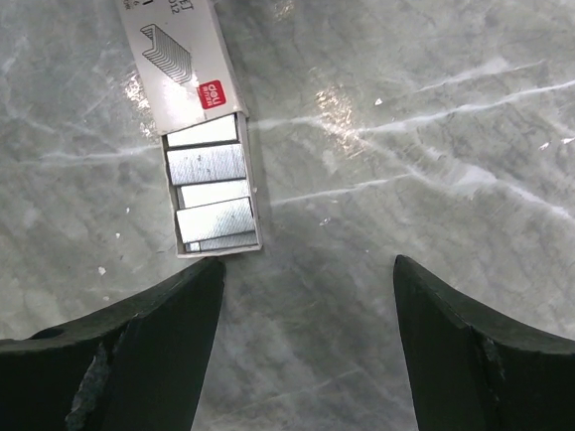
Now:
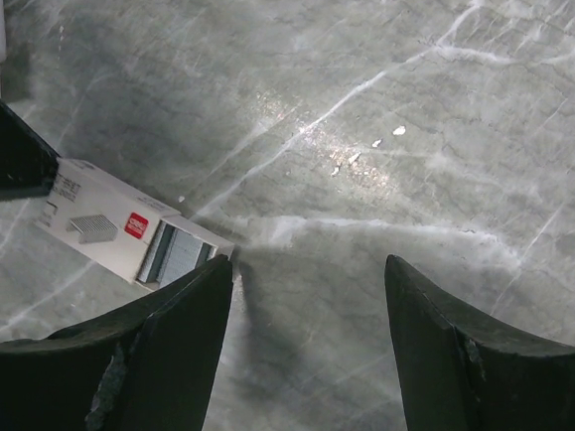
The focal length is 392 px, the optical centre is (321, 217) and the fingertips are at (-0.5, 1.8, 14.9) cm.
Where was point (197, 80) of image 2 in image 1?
out of view
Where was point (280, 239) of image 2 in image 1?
[464, 188]
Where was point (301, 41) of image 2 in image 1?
out of view
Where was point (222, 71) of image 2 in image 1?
out of view
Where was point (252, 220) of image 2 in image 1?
[444, 157]
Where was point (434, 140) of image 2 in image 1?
out of view
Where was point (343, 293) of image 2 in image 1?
[500, 262]
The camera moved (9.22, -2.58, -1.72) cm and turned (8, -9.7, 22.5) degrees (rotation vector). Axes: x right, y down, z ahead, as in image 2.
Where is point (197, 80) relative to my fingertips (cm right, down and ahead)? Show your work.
Same point in image 1: out of view, so can't triangulate
Depth by eye ≈ 16.9 cm
Right of the camera = (x − centre x) × depth / focal length = (197 − 321) × 16.9 / 392 = -5.3 cm
Down from the camera = (y − centre y) × depth / focal length = (80 − 217) × 16.9 / 392 = -5.9 cm
From the fingertips = (right, down, depth) − fingertips = (-5.3, -5.9, 16.9) − (-0.5, 1.8, 14.9) = (-4.8, -7.7, 2.0) cm
Between the fingers? no
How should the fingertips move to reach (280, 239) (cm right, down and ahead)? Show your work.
Same point in image 1: (464, 188)
Lens distortion: small
Without the rotation = (464, 188) rotated by (-8, 9.7, -22.5) degrees = (528, 172)
Parallax in x = 528 − 280 = 248 px
Pixels from centre = 528 − 321 = 207 px
Depth = (focal length × move right − pixels from centre × move ahead) / parallax = (392 × 9.22 − 207 × (-1.72)) / 248 = (3614.24 − (-356.04)) / 248 = 3970.28 / 248 = 16.0 cm
Right of the camera = (x − centre x) × depth / focal length = (280 − 321) × 16.0 / 392 = -1.7 cm
Down from the camera = (y − centre y) × depth / focal length = (239 − 217) × 16.0 / 392 = 0.9 cm
From the fingertips = (right, down, depth) − fingertips = (-1.7, 0.9, 16.0) − (-0.5, 1.8, 14.9) = (-1.2, -0.9, 1.1) cm
Between the fingers? maybe
